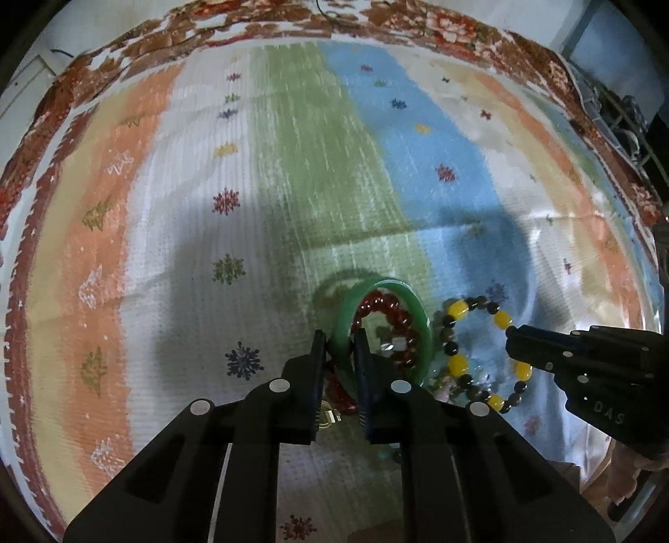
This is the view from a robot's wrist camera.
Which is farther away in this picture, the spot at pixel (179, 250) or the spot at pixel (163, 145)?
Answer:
spot at pixel (163, 145)
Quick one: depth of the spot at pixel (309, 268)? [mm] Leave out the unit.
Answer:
163
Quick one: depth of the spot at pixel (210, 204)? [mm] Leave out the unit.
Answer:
170
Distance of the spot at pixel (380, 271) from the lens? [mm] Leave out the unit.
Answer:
170
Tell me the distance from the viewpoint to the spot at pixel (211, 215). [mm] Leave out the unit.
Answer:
167
